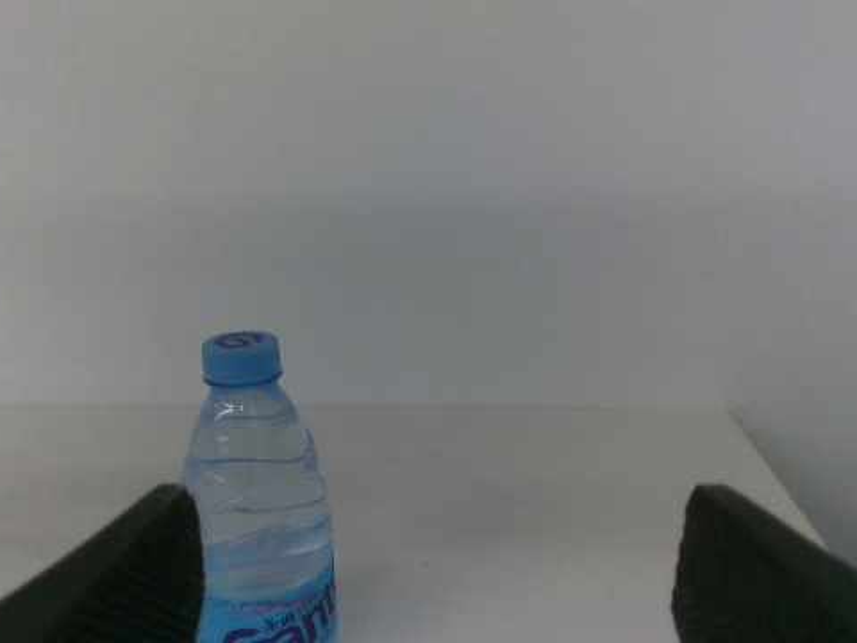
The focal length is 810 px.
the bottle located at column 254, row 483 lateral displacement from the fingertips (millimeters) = 65 to the left
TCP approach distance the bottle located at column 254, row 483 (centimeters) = 18.0
